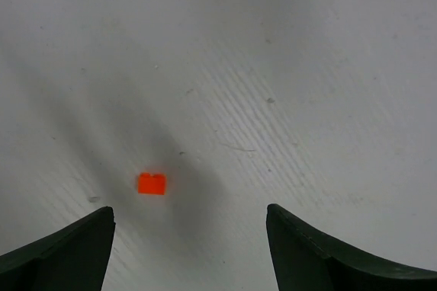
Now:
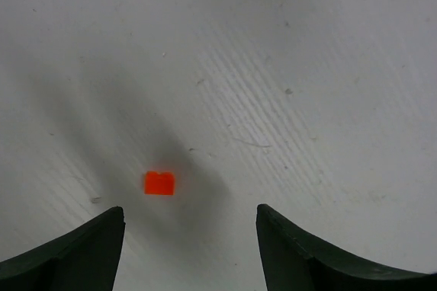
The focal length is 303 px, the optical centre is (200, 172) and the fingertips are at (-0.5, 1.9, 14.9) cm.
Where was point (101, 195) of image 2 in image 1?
[97, 194]
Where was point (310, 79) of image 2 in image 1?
[290, 89]
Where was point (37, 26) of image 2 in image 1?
[43, 41]
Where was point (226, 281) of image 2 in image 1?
[220, 278]
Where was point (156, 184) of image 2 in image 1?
[149, 184]
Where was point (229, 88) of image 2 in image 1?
[215, 97]
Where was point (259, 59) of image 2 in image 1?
[243, 71]
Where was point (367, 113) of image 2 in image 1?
[343, 120]
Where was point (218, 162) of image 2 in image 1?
[206, 165]
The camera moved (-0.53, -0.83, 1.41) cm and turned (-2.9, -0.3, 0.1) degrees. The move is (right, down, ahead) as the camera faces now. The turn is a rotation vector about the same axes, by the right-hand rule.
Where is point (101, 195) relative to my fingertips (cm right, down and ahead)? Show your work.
Match in image 1: (97, 194)
Lens distortion: small
Corrected for the turn = (97, 194) rotated by (2.9, 0.3, -0.1) degrees = (99, 179)
Disparity in y = 179 - 195 = -16 px
Pixels from centre = 179 - 172 = 7 px
Depth = (focal length * move down - pixels from centre * move ahead) / disparity = (303 * (-0.83) - 7 * 1.41) / (-16) = (-251.49 - 9.87) / (-16) = -261.36 / (-16) = 16.3 cm
Right of the camera = (x - centre x) * depth / focal length = (101 - 200) * 16.3 / 303 = -5.3 cm
Down from the camera = (y - centre y) * depth / focal length = (195 - 172) * 16.3 / 303 = 1.2 cm
Offset = (right, down, depth) - fingertips = (-5.3, 1.2, 16.3) - (-0.5, 1.9, 14.9) = (-4.8, -0.7, 1.4) cm
Between the fingers? maybe
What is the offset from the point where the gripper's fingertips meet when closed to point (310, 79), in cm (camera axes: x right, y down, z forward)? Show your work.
Match in image 1: (290, 89)
Lens distortion: small
Corrected for the turn = (290, 89) rotated by (2.9, 0.3, -0.1) degrees = (293, 72)
Disparity in x = 293 - 310 = -17 px
Pixels from centre = 293 - 200 = 93 px
Depth = (focal length * move right - pixels from centre * move ahead) / disparity = (303 * (-0.53) - 93 * 1.41) / (-17) = (-160.59 - 131.13) / (-17) = -291.72 / (-17) = 17.2 cm
Right of the camera = (x - centre x) * depth / focal length = (310 - 200) * 17.2 / 303 = 6.2 cm
Down from the camera = (y - centre y) * depth / focal length = (79 - 172) * 17.2 / 303 = -5.3 cm
Offset = (right, down, depth) - fingertips = (6.2, -5.3, 17.2) - (-0.5, 1.9, 14.9) = (6.7, -7.2, 2.3) cm
Between the fingers? no
